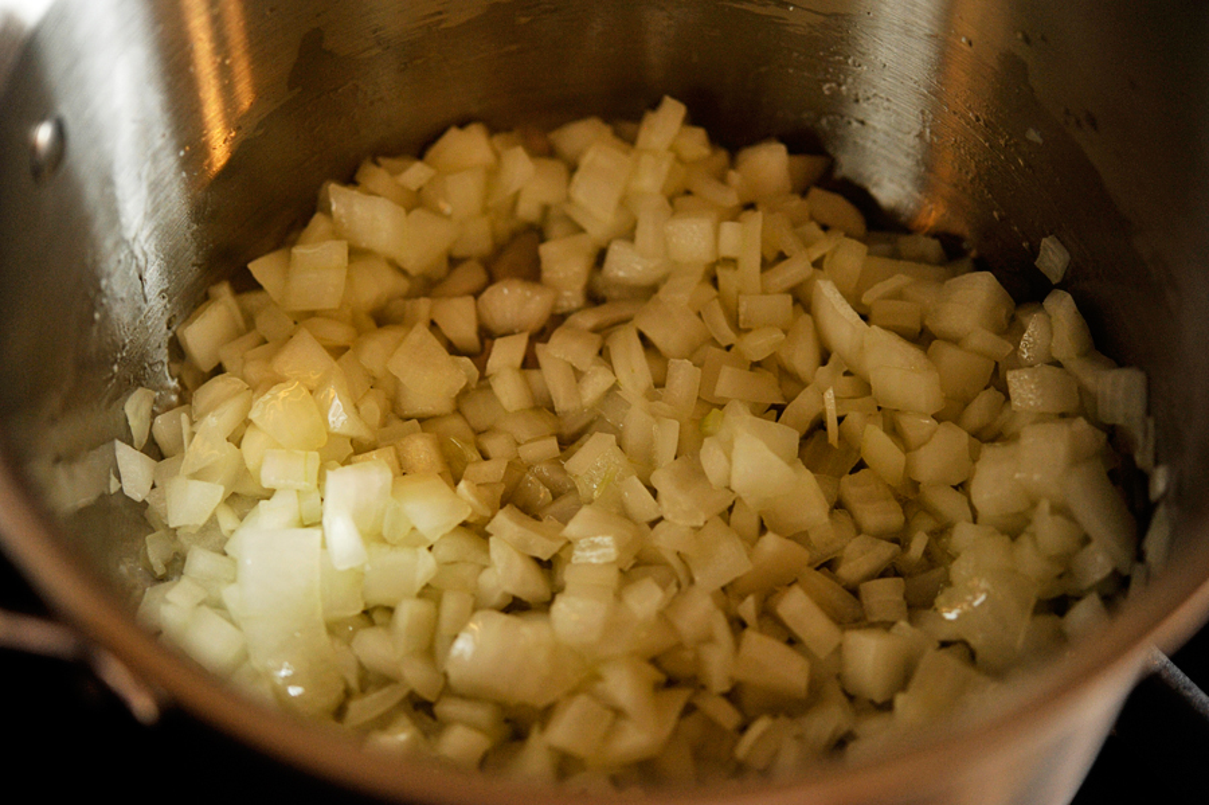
how long is the pile of chopped onion at <632, 461> Answer: 18.5 centimetres
Looking at this photo, what's the depth of the pile of chopped onion at <632, 461>? Answer: 27.0 centimetres
